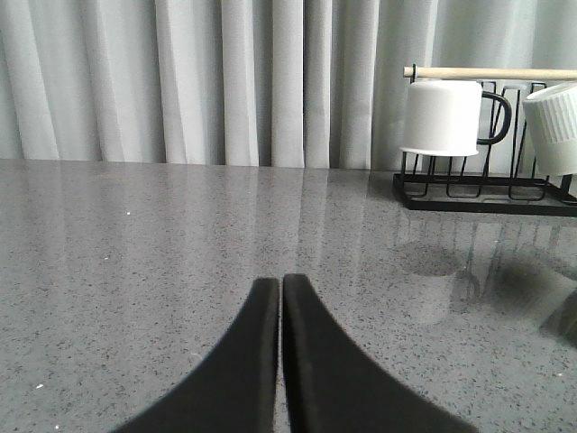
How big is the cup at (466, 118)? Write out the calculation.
Actual span ≈ 12.5 cm
Endpoints: (405, 116), (510, 120)
Apparent span = √((510 - 405)² + (120 - 116)²) = 105 px
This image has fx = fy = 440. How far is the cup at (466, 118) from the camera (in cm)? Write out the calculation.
Distance from the camera = focal length × actual span / apparent span = 440 × 12.5 / 105 = 52.4 cm
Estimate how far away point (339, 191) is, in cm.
65.0
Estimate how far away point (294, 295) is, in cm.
10.3
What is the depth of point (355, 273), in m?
0.41
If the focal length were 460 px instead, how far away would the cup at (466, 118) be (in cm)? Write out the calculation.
Distance from the camera = focal length × actual span / apparent span = 460 × 12.5 / 105 = 54.8 cm
